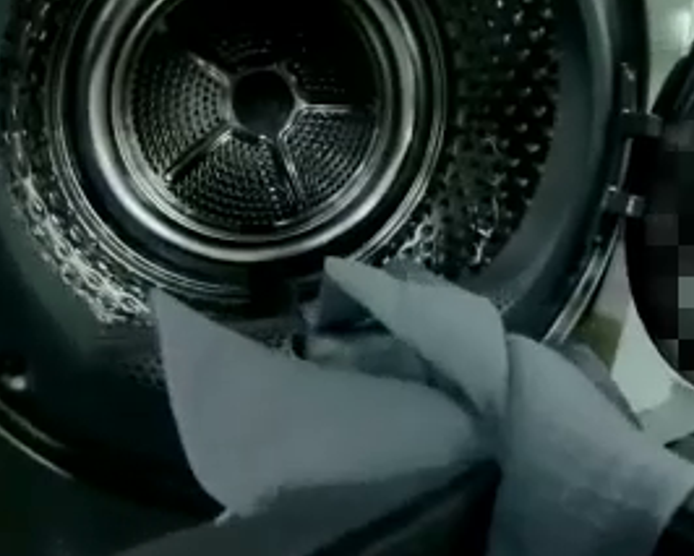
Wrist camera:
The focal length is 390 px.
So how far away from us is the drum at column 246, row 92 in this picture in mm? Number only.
598

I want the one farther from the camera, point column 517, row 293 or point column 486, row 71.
point column 486, row 71

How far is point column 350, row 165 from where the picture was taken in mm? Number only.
685

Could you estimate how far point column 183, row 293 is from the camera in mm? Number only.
631

